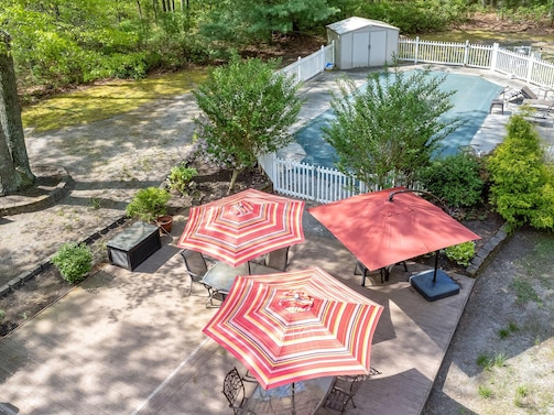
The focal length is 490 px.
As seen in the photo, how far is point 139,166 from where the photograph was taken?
1312 cm

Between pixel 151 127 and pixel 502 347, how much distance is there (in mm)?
12228

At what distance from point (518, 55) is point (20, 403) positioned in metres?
18.7

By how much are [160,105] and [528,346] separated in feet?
47.4

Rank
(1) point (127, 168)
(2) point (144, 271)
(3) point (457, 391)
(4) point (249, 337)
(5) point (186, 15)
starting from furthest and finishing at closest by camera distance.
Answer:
(5) point (186, 15) → (1) point (127, 168) → (2) point (144, 271) → (3) point (457, 391) → (4) point (249, 337)

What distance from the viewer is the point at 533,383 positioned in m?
6.46

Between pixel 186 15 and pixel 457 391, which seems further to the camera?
pixel 186 15

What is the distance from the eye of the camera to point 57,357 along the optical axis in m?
7.31

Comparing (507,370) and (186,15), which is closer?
(507,370)

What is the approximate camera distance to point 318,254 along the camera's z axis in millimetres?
9185

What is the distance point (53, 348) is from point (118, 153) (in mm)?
7536

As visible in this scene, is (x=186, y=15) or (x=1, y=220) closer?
(x=1, y=220)

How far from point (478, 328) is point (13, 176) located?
10.2m

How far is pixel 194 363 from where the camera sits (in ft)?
22.8

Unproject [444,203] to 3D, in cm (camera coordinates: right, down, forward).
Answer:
(346, -9, 1002)

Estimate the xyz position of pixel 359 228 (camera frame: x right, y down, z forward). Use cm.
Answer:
(119, 30, 706)

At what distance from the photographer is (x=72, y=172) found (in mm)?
13026

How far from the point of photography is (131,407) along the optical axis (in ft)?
21.0

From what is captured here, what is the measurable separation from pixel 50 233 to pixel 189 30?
14966mm

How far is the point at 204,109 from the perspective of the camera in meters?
10.6

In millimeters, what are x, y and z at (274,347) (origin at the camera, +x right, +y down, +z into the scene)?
(-20, 1442, 5118)

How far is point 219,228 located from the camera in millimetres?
7483

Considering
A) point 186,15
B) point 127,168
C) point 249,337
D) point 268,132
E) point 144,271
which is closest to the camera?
point 249,337
